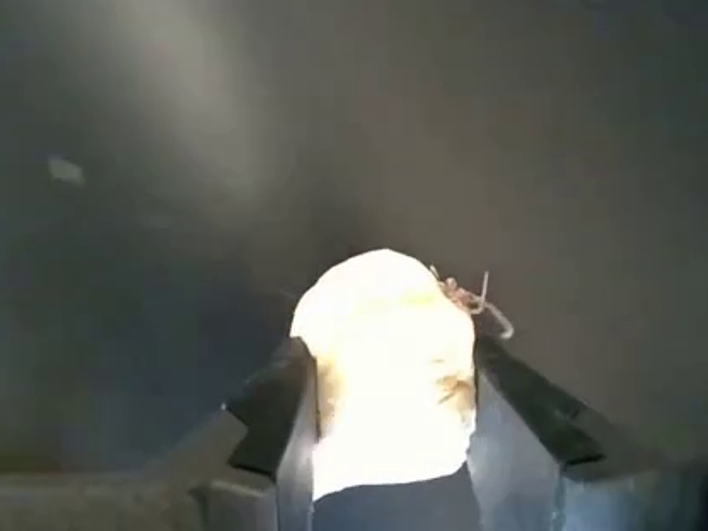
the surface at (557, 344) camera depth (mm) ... 158
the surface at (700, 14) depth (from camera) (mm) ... 160
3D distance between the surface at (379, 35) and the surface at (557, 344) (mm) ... 99
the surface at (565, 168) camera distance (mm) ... 157
